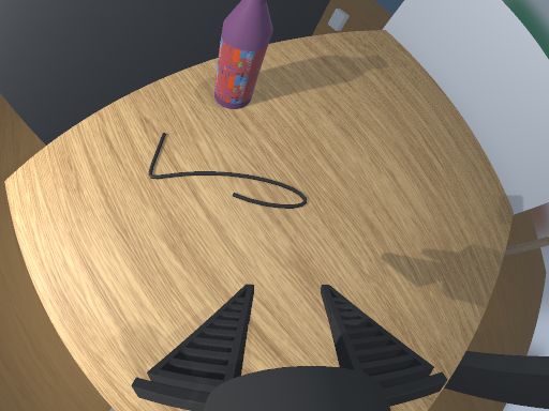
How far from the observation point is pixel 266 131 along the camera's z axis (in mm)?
378

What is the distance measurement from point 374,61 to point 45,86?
35.00 inches

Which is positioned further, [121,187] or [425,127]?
[425,127]

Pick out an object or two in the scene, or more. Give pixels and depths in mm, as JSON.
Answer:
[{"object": "bottle", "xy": [241, 52], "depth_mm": 261}]

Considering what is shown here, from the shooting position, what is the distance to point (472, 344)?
149.7 centimetres

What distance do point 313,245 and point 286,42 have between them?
0.455 meters

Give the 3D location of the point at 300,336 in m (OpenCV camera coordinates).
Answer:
(0.036, 0.182, 0.299)

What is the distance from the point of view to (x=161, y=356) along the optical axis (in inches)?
9.58

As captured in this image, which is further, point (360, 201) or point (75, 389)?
point (75, 389)

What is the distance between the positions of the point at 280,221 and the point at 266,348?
18.0 centimetres

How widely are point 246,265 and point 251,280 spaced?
21mm

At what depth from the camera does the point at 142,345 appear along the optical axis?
0.241m

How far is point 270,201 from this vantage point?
0.345m

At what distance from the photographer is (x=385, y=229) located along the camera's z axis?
387mm

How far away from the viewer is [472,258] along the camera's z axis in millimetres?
445

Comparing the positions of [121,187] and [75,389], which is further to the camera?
[75,389]

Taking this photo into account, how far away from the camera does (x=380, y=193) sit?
406 mm

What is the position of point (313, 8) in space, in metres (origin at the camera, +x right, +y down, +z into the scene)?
(0.163, -0.825, 0.758)
